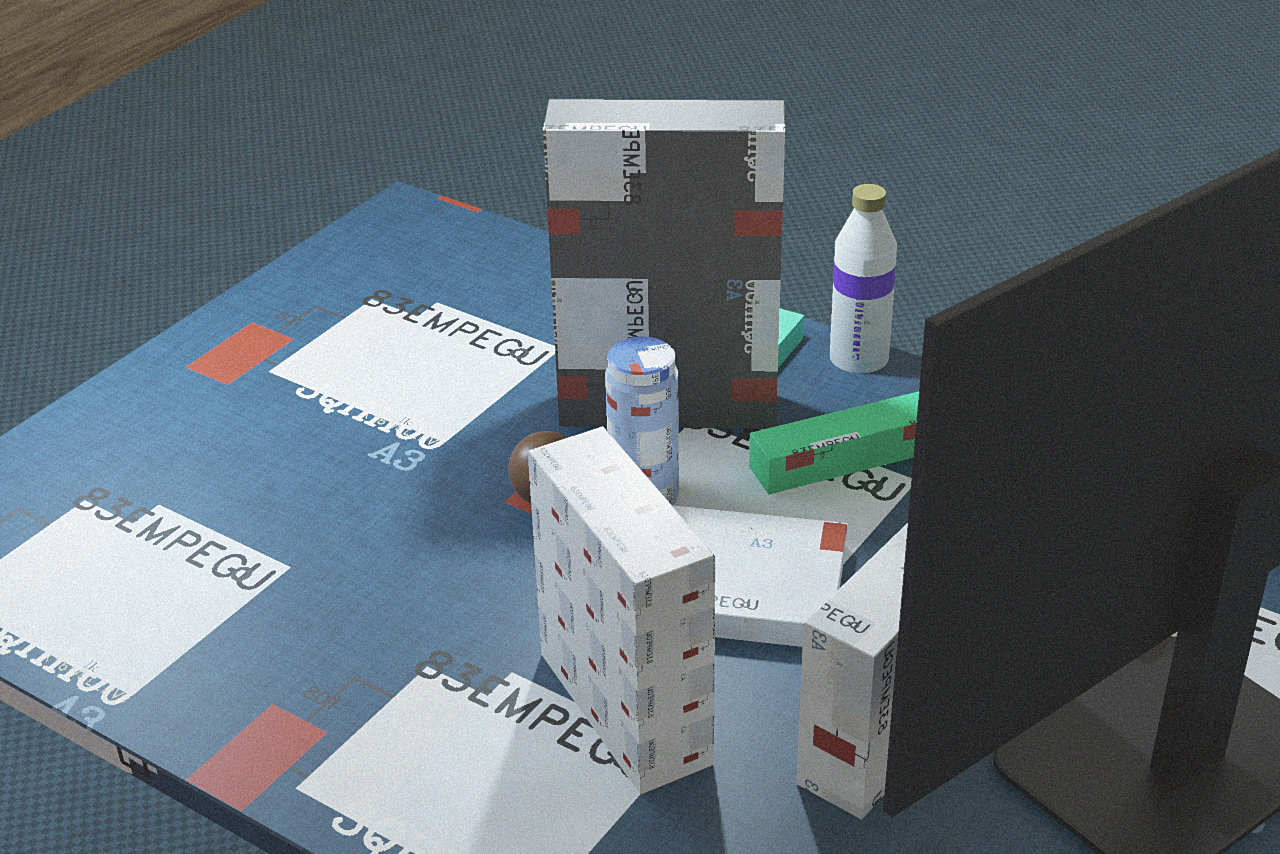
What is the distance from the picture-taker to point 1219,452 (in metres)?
1.205

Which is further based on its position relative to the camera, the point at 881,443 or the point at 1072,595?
the point at 881,443

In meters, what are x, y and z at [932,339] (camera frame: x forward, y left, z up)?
(0.952, -0.149, 0.044)

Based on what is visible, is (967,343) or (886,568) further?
(886,568)

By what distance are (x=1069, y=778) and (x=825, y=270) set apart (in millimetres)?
2022

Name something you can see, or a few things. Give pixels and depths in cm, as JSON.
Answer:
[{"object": "box", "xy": [834, 444], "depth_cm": 164.9}]

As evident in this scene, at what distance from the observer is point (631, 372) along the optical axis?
5.064ft

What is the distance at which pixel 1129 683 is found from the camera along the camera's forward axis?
1444 millimetres

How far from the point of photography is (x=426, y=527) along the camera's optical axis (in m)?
1.628

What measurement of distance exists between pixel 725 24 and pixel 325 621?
2860 mm

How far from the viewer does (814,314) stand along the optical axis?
10.508 feet

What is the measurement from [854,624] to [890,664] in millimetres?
37

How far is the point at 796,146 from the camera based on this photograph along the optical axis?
369.0cm

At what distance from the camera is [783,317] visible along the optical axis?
1.835 meters

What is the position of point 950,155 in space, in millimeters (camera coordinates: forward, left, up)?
(3649, -605, 529)

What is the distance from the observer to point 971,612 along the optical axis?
1103 mm

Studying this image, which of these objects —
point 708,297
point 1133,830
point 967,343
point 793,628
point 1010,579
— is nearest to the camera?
point 967,343

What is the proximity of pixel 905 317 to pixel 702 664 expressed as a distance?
193.8 cm
